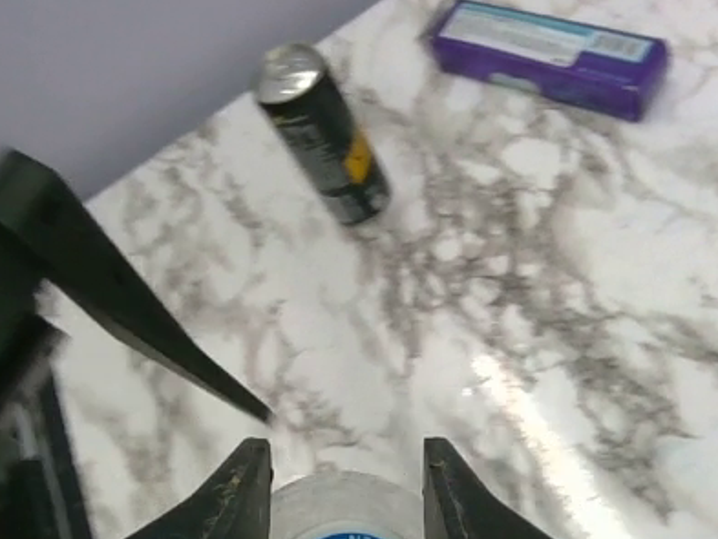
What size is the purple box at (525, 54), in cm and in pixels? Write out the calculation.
Physical size ~ 19.7 cm
Edge pixels: (426, 34), (660, 82)
Size in pixels = sqrt((660 - 426)**2 + (82 - 34)**2) = 239 px
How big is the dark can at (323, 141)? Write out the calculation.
Physical size ~ 14.6 cm
Edge pixels: (274, 50), (365, 219)
Size in pixels = sqrt((365 - 274)**2 + (219 - 50)**2) = 192 px
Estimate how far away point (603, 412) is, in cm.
47.1
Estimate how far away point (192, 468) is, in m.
0.56
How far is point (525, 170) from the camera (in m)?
0.56
